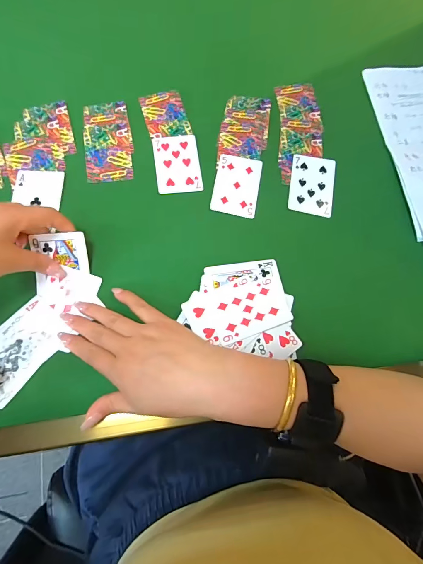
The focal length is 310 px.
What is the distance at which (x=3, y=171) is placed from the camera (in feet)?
1.25

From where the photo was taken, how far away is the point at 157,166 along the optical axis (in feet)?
1.31

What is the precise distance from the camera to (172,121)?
0.43 meters

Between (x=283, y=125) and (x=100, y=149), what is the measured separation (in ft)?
0.84

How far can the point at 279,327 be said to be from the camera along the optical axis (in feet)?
1.13

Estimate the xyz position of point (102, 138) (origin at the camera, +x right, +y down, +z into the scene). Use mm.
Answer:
(-145, -190, 406)

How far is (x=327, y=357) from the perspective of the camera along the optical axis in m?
0.45

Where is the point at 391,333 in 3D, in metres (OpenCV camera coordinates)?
(0.221, 0.064, 0.380)

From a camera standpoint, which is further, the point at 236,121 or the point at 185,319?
the point at 236,121

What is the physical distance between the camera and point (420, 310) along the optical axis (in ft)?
1.19

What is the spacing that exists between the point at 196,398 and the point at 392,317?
27.3cm

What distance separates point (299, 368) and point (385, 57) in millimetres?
688

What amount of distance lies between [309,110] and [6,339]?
0.49 m

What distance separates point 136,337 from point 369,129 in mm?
455

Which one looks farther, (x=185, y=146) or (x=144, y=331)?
(x=185, y=146)

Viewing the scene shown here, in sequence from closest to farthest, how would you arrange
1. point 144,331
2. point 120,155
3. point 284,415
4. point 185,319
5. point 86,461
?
point 284,415 → point 144,331 → point 185,319 → point 120,155 → point 86,461

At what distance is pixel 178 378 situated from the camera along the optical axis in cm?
25.6

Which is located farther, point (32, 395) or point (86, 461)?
point (86, 461)

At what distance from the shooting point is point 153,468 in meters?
0.37

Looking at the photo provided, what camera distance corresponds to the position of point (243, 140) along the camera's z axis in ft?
1.39

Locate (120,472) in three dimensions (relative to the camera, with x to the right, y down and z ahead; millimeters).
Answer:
(-121, 254, 405)

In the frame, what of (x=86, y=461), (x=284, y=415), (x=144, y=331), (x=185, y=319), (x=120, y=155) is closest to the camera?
(x=284, y=415)

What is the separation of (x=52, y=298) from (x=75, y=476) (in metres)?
0.29
